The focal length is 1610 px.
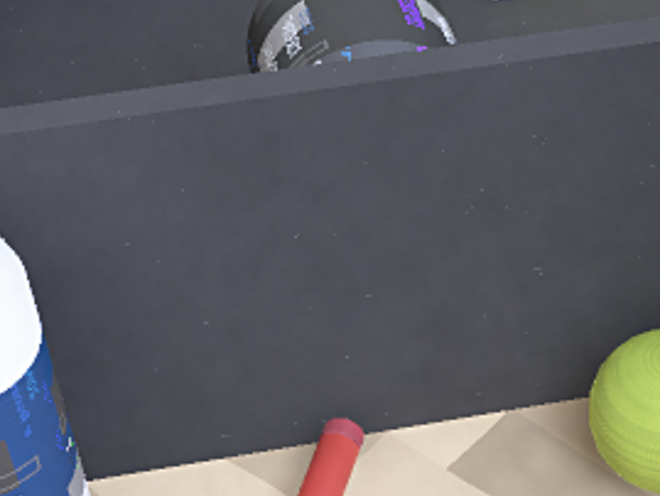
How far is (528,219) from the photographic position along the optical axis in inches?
22.66

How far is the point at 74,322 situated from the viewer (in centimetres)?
57.6

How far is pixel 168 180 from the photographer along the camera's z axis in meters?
0.54

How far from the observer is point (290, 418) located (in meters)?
0.63

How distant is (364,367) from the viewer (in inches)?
24.14

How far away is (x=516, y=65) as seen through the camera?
530mm

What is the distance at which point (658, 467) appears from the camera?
0.57 meters
